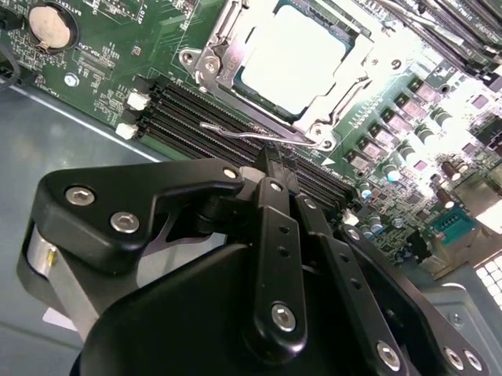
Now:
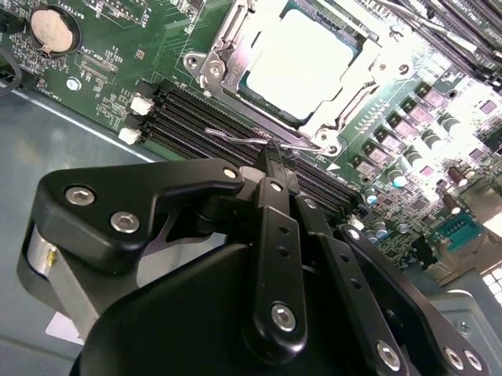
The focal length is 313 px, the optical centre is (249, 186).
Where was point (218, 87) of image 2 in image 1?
[213, 82]
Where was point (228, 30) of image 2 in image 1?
[223, 26]
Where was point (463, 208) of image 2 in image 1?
[457, 203]
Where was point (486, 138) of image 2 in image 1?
[479, 132]
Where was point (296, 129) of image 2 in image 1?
[291, 124]
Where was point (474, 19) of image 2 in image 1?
[464, 15]
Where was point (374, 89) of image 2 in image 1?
[367, 84]
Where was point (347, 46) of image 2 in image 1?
[340, 41]
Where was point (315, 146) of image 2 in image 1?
[310, 140]
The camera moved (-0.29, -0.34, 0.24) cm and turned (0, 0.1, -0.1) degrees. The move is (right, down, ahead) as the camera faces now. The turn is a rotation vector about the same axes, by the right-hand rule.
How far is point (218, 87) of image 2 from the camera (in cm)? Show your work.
In image 1: (213, 82)
Lens distortion: small
Corrected for the turn = (213, 82) rotated by (0, -0.1, 0.1) degrees = (213, 82)
Shift in x = 213 - 218 = -5 px, too small to triangulate
Depth ≈ 16.6 cm
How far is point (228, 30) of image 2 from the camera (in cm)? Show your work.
In image 1: (223, 26)
Lens distortion: small
Corrected for the turn = (223, 26) rotated by (0, -0.1, 0.1) degrees = (223, 26)
Shift in x = 223 - 228 = -5 px, too small to triangulate
Depth ≈ 14.8 cm
